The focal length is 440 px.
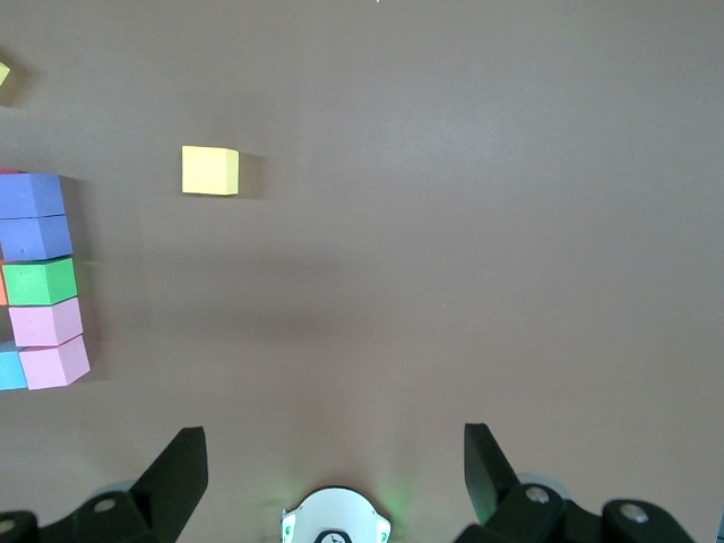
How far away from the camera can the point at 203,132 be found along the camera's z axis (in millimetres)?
641

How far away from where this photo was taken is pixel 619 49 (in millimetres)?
616

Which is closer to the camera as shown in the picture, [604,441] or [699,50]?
[699,50]

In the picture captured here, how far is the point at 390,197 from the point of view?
659 mm

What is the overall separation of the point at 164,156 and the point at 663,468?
96.6 centimetres

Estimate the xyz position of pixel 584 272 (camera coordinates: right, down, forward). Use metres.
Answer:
(0.343, -0.002, 0.680)

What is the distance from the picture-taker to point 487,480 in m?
0.122

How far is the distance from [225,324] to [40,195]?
0.318m

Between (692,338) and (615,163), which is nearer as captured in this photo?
(615,163)

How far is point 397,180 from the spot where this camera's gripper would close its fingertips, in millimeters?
532

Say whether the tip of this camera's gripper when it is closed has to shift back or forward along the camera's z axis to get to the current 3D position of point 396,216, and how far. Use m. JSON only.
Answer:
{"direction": "forward", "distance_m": 0.500}

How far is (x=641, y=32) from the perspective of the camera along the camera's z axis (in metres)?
0.611

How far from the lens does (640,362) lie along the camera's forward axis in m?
0.709

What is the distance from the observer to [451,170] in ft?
2.134

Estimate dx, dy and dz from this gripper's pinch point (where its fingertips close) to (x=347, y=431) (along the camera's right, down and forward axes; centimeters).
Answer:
(-1.7, 20.7, 57.2)

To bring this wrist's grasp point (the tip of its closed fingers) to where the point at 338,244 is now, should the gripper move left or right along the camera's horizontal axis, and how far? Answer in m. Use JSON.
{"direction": "left", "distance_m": 0.028}

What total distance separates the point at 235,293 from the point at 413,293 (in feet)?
0.916

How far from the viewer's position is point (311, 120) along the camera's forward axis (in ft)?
2.092

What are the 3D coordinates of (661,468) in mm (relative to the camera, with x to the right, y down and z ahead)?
(512, 337, 748)

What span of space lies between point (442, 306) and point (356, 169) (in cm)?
25.0

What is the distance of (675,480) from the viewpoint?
0.751m

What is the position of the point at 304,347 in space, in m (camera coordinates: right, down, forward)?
(-0.096, 0.120, 0.707)

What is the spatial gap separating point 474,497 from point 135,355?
711mm

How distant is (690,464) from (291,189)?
814mm

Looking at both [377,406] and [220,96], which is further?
[377,406]
